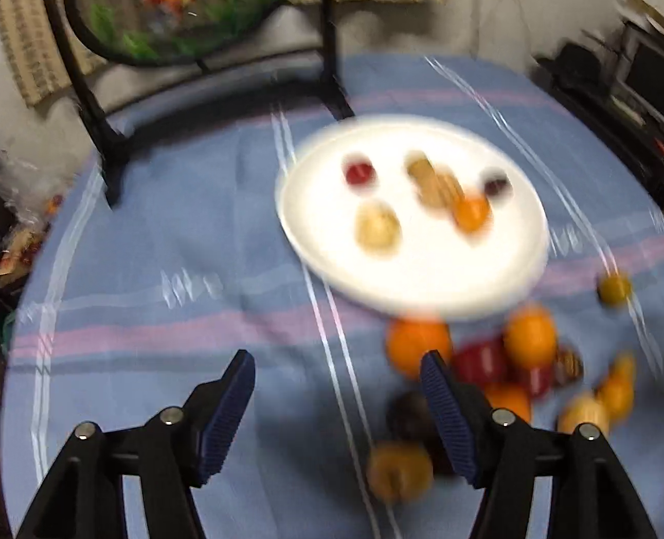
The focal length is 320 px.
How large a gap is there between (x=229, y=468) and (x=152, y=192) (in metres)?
0.328

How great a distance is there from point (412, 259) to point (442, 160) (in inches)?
5.72

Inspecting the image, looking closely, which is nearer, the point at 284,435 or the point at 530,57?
the point at 284,435

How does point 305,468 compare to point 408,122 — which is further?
point 408,122

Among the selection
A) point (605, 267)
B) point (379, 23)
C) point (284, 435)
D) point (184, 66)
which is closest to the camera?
point (284, 435)

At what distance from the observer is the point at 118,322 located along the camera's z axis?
244 mm

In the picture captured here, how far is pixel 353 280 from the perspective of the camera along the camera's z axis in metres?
0.241

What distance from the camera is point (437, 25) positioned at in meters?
0.825

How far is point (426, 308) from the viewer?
20.6cm

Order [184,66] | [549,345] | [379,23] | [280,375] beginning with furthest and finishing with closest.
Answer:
[379,23], [184,66], [280,375], [549,345]

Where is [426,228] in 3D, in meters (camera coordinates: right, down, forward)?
(0.087, -0.038, 0.283)

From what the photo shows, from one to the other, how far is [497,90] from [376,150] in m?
0.312

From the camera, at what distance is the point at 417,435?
170 mm

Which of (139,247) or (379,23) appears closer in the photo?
(139,247)

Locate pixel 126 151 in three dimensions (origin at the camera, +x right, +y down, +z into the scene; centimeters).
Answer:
(-30.3, -17.4, 37.0)

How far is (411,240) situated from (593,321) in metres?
0.200

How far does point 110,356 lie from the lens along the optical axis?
0.224 m

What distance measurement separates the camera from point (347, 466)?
18.1 cm

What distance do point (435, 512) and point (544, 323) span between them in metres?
0.143

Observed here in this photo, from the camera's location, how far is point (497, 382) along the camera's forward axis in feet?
0.590

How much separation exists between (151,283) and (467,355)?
0.277 meters

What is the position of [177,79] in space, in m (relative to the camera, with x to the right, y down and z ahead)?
(-0.202, -0.248, 0.323)

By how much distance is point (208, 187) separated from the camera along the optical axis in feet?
1.106
